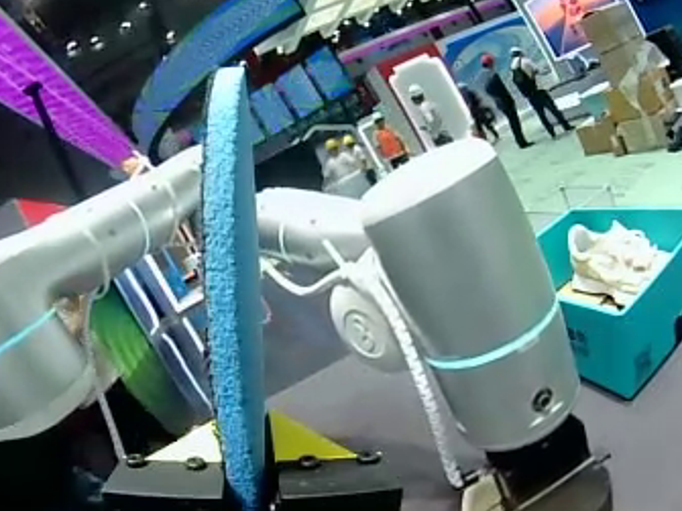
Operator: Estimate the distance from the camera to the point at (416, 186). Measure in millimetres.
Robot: 226 mm
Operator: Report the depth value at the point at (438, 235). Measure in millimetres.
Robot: 223 mm
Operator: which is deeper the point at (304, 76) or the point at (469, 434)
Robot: The point at (304, 76)
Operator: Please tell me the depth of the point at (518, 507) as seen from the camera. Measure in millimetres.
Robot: 254 mm
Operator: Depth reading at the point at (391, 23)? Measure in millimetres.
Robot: 8135 mm
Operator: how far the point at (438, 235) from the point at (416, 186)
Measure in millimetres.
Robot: 28 mm
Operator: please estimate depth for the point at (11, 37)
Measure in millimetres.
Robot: 4597 mm
